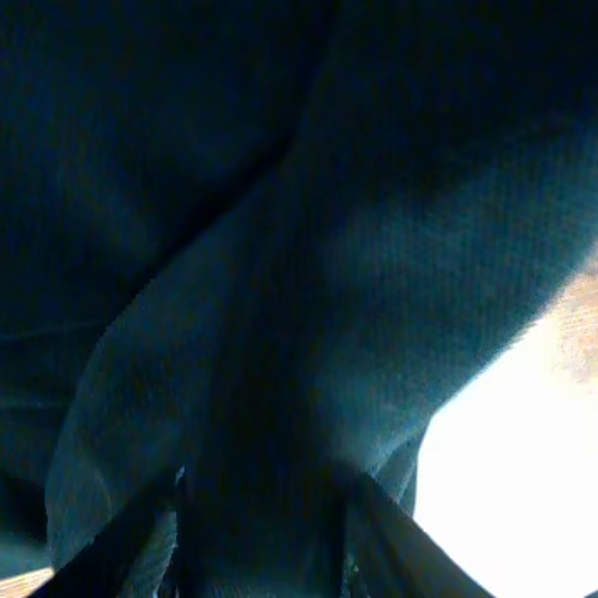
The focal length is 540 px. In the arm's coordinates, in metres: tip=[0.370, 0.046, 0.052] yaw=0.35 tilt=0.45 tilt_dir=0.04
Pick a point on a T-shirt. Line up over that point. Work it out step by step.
T-shirt: pixel (151, 235)
Going straight down, the gripper lands at: (188, 365)
Error right in the picture ≈ 0.000 m
Error up in the picture ≈ 0.026 m
Picture right, in the arm's axes = (cos(yaw), sin(yaw)) = (cos(0.35), sin(0.35)) = (0.939, 0.343)
Picture up, in the arm's axes = (-sin(yaw), cos(yaw)) = (-0.343, 0.939)
Move = error right × picture right + error up × picture up = 0.000 × (0.939, 0.343) + 0.026 × (-0.343, 0.939) = (-0.009, 0.024) m
Goal = tip + move = (0.370, 0.046) + (-0.009, 0.024) = (0.361, 0.070) m
Length of the move = √((-0.009)² + 0.024²) = 0.026 m
Lined up before the move (within 0.02 m)? 0.026 ≥ 0.02, so no
